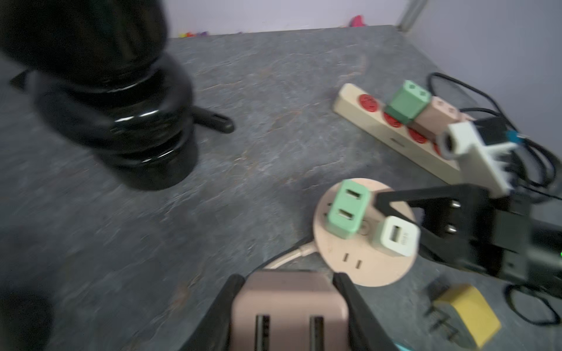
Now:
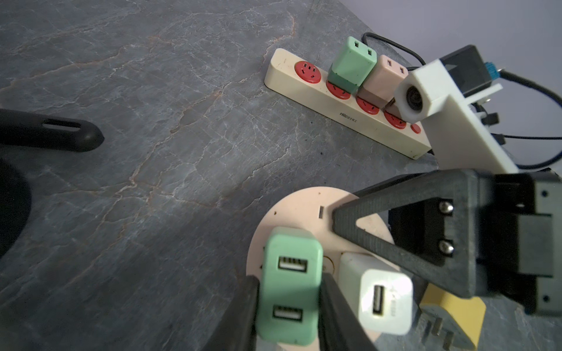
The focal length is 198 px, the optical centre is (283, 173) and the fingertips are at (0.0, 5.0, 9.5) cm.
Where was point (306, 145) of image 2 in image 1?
[356, 157]
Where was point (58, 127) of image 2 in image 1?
[217, 119]
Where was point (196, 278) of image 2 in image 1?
[270, 220]
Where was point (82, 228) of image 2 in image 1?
[217, 174]
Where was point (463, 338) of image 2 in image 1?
[467, 337]
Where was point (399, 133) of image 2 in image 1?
[443, 163]
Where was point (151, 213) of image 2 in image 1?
[251, 176]
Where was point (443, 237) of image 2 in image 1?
[449, 222]
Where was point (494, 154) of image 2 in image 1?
[499, 185]
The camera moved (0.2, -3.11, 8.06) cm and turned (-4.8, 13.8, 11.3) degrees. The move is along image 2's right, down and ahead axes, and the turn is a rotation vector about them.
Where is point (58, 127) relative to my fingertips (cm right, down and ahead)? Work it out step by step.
Match in image 1: (217, 119)
Lens distortion: small
Corrected for the turn = (217, 119) rotated by (4.8, -13.8, -11.3) degrees = (142, 114)
Shift in x = 142 - 58 = 84 px
Pixels from centre = 142 - 283 = -141 px
Depth = (focal length * move right - pixels from centre * move ahead) / shift = (198 * 0.2 - (-141) * 8.06) / 84 = (39.6 - (-1136.46)) / 84 = 1176.06 / 84 = 14.0 cm
Right of the camera: about -16.0 cm
Down from the camera: about -3.0 cm
Offset = (right, down, depth) - fingertips = (-16.0, -3.0, 14.0) - (0.0, 5.0, 9.5) = (-16.0, -8.0, 4.5) cm
Would closing now pinch that exact spot? no
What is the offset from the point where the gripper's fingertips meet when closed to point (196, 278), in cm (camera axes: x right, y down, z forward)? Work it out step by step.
Match in image 1: (270, 220)
Lens distortion: small
Corrected for the turn = (270, 220) rotated by (4.8, -13.8, -11.3) degrees = (230, 211)
Shift in y = 211 - 278 = -67 px
Pixels from centre = 211 - 173 = 38 px
Depth = (focal length * move down - pixels from centre * move ahead) / shift = (198 * (-3.11) - 38 * 8.06) / (-67) = (-615.78 - 306.28) / (-67) = -922.06 / (-67) = 13.8 cm
Right of the camera: about -6.0 cm
Down from the camera: about 6.9 cm
Offset = (right, down, depth) - fingertips = (-6.0, 6.9, 13.8) - (0.0, 5.0, 9.5) = (-6.0, 1.9, 4.3) cm
Would closing now pinch that exact spot? no
